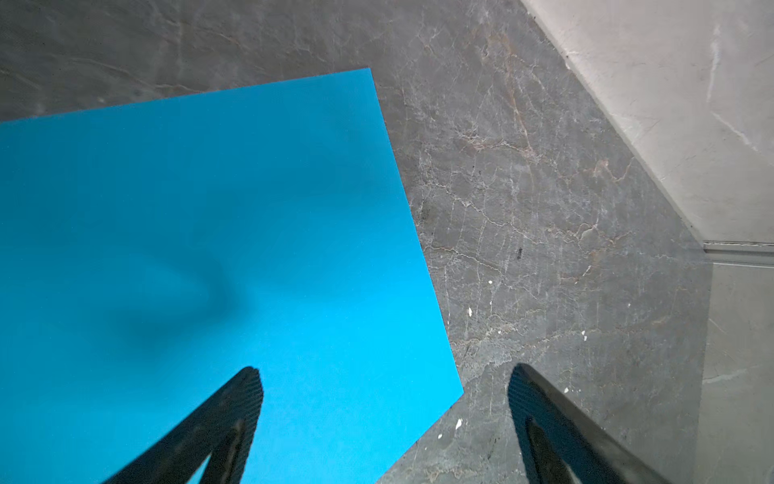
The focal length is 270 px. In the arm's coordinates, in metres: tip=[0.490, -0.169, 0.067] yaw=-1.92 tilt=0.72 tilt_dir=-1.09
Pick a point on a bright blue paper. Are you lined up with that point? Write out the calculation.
Bright blue paper: at (211, 244)
Going straight down, the gripper lands at: (333, 342)
Error right in the image ≈ -0.053 m
Error up in the image ≈ 0.047 m
Image right, in the arm's axes = (cos(yaw), sin(yaw)) = (cos(-1.92), sin(-1.92)) = (-0.342, -0.940)
Image up, in the arm's axes = (-sin(yaw), cos(yaw)) = (0.940, -0.342)
Move = error right × image right + error up × image up = -0.053 × (-0.342, -0.940) + 0.047 × (0.940, -0.342) = (0.062, 0.034) m
New position = tip + move = (0.490, -0.169) + (0.062, 0.034) = (0.552, -0.135) m
Length of the move = √(0.062² + 0.034²) = 0.071 m
Lined up (within 0.02 m)? 0.071 ≥ 0.02, so no
